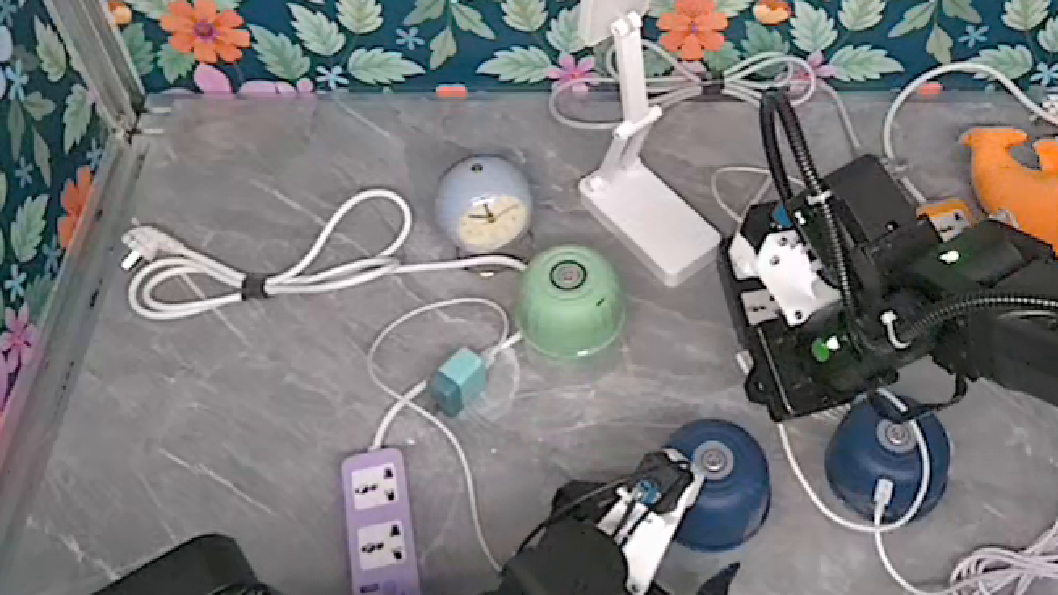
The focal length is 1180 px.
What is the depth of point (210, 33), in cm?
120.1
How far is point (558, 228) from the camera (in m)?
1.13
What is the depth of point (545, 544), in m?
0.69
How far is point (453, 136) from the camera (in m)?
1.21
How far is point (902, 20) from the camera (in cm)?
119.7
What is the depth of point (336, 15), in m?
1.18
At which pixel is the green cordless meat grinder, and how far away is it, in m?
(570, 298), 0.944 m
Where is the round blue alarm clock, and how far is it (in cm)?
(483, 202), 104.1 cm
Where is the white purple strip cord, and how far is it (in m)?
(364, 238), 1.116 m
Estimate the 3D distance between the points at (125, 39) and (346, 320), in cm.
40.6
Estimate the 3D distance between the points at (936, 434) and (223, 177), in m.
0.73
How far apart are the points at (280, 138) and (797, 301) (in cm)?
61.8
